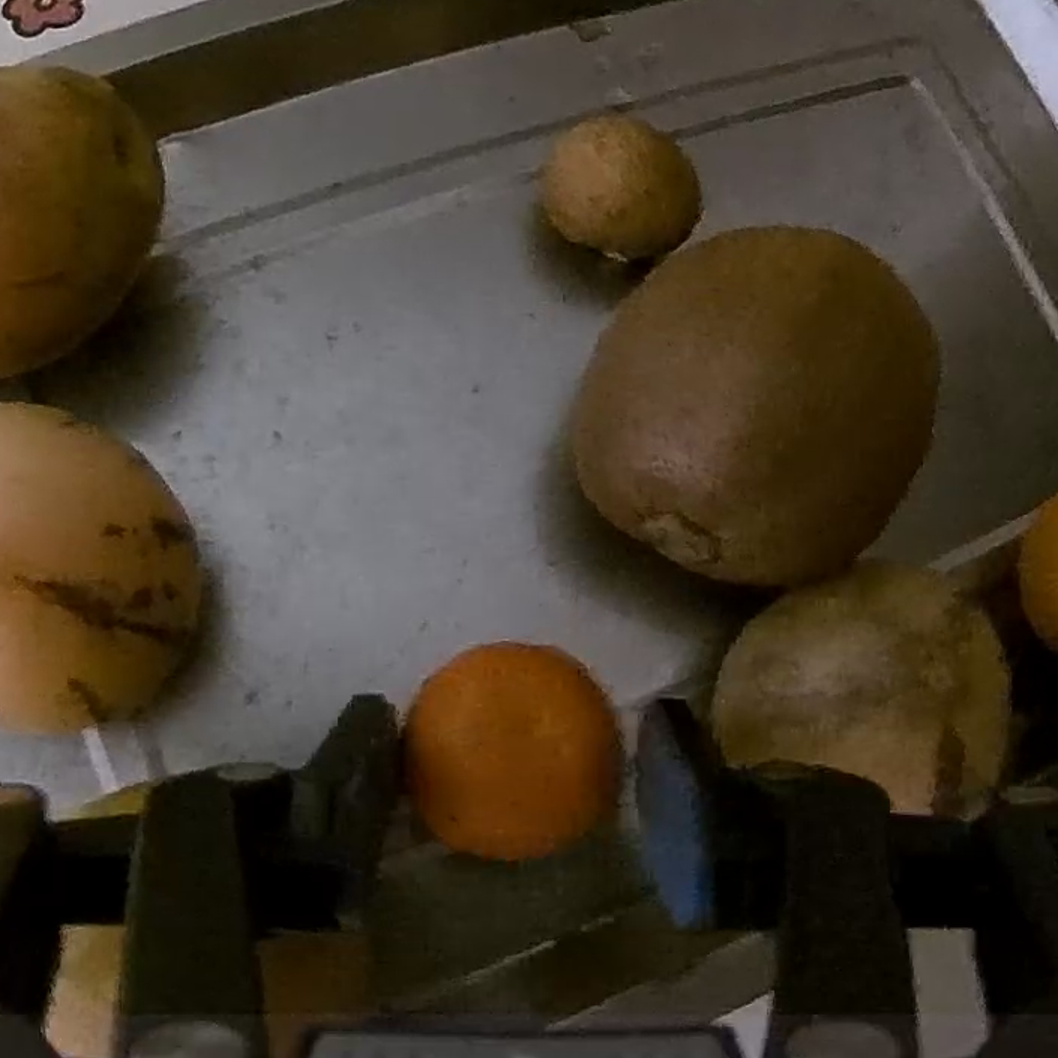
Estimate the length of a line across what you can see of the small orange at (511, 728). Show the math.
Physical span ~ 3.0 cm
Opposite edges: (511, 643), (511, 859)
Span in the image = 859 - 643 = 216 px
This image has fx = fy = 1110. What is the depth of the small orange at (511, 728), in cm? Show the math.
Distance = focal length * physical span / span in the image = 1110 * 3.0 / 216 = 15.4 cm
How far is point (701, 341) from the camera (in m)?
0.163
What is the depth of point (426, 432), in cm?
19.8
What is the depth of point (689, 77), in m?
0.226
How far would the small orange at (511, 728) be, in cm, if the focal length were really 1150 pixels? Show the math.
Distance = focal length * physical span / span in the image = 1150 * 3.0 / 216 = 16.0 cm
